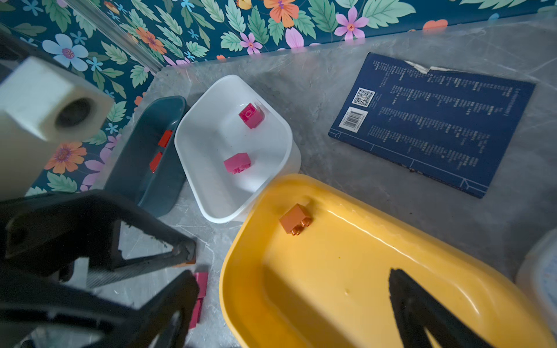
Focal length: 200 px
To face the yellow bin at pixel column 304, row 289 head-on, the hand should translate 1.8 cm right and 13.9 cm down.
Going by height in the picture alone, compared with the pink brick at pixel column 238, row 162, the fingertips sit lower.
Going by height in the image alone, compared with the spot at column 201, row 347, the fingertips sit higher.
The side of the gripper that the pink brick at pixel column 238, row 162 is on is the left.
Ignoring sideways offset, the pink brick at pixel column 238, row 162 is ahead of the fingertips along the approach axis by 23.1 cm.
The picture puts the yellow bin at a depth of 23.7 cm.
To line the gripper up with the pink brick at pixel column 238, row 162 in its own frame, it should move 8.3 cm left and 4.6 cm down.
